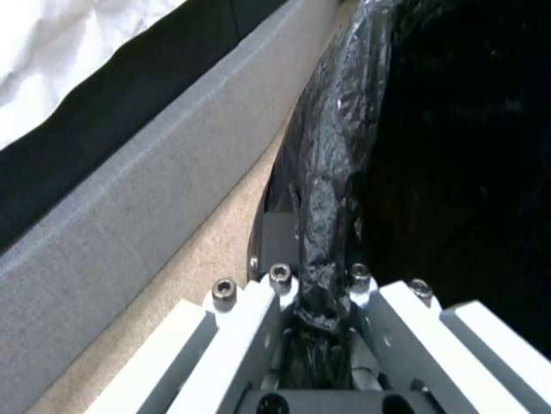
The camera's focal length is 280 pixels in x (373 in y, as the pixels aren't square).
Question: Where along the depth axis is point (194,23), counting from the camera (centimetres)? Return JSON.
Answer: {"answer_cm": 45.4}

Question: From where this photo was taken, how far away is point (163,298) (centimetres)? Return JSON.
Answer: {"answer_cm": 47.4}

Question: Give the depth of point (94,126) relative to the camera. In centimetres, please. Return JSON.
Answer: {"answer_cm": 36.5}

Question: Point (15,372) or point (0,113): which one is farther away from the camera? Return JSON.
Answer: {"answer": "point (15,372)"}

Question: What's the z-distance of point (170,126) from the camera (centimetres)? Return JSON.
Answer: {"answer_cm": 43.8}

